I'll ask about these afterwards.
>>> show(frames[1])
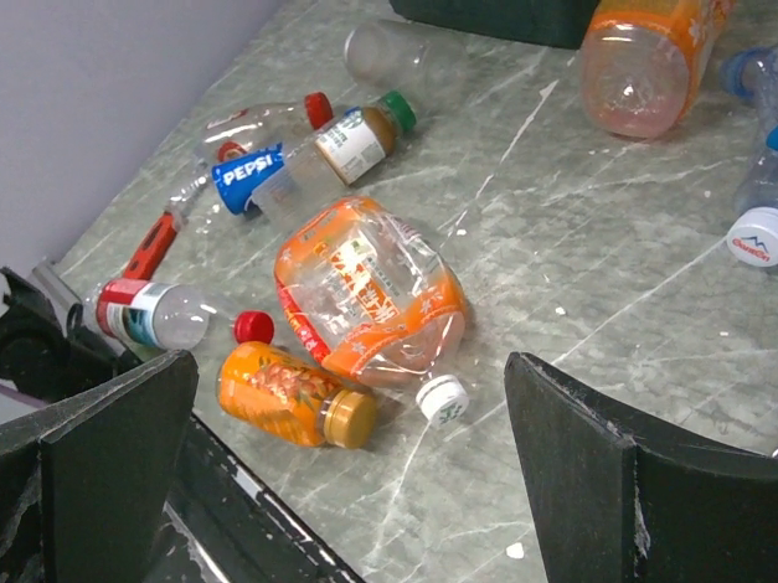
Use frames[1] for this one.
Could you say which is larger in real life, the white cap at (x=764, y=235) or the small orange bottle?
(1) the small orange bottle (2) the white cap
1
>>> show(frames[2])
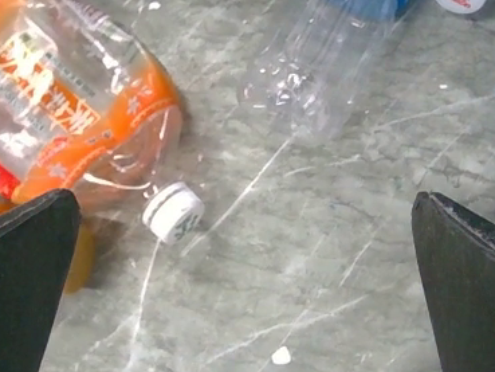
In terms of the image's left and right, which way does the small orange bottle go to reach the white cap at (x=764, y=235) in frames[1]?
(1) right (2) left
1
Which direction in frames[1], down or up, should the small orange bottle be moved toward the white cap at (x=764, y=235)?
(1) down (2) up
2
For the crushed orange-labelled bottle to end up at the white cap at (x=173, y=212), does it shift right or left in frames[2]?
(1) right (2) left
1
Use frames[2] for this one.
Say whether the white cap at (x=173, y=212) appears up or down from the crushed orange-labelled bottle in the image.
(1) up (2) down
2
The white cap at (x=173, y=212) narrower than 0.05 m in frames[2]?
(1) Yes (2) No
1
